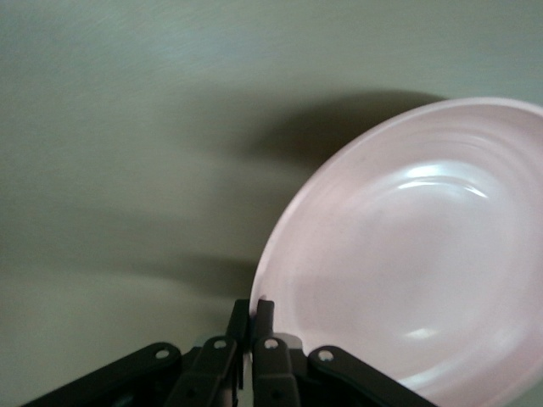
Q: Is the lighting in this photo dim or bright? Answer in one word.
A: Dim
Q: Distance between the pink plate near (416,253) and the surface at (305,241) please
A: 65 millimetres.
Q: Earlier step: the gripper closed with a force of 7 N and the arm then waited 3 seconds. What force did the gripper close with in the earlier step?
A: The gripper closed with a force of 7 N.
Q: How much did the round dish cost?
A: I can't tell what it cost from a photo.
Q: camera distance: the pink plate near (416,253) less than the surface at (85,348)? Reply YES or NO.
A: YES.
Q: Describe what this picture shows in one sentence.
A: A black gripper is at the edge of a shiny pale pink plate, which casts a shadow on a plain greyish-green surface.
